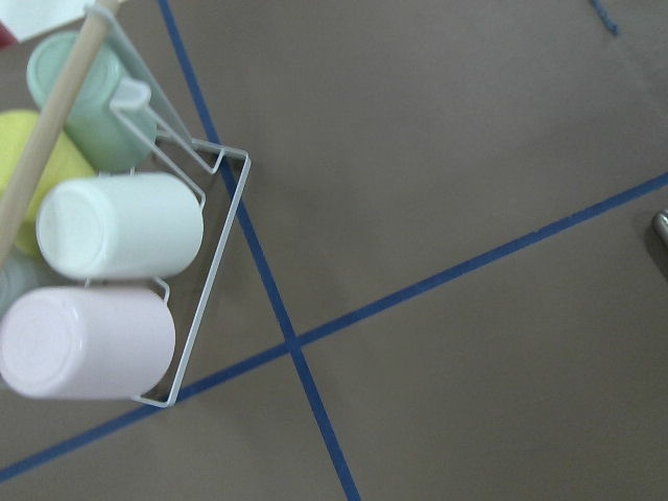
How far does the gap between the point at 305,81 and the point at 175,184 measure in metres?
0.201

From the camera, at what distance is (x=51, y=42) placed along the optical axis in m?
0.311

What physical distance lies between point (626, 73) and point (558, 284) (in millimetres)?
223

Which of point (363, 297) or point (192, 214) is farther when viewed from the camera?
point (363, 297)

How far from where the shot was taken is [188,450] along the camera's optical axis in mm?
394

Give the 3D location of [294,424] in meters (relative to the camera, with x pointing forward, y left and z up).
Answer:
(0.396, 0.032, -0.139)

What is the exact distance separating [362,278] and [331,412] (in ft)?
0.379

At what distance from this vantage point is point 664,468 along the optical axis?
375mm

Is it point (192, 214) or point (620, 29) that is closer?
point (192, 214)

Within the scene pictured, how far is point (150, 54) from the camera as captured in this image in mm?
494

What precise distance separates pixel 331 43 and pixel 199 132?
6.24 inches

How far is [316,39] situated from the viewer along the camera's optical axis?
0.489m

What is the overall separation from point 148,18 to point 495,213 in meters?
0.403

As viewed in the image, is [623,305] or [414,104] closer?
[623,305]

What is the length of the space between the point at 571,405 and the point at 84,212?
38.1cm

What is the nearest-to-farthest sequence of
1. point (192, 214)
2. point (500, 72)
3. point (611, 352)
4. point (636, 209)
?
point (192, 214)
point (611, 352)
point (636, 209)
point (500, 72)

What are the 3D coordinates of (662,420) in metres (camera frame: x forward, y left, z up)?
(0.384, -0.261, -0.133)

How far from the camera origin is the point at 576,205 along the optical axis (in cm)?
43.4

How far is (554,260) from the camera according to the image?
1.384 ft

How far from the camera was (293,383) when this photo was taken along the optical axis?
40.5cm

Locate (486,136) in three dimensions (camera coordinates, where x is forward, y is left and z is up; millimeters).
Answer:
(454, -142, 110)

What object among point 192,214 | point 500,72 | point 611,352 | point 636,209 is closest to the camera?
point 192,214

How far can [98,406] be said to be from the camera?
0.407 m
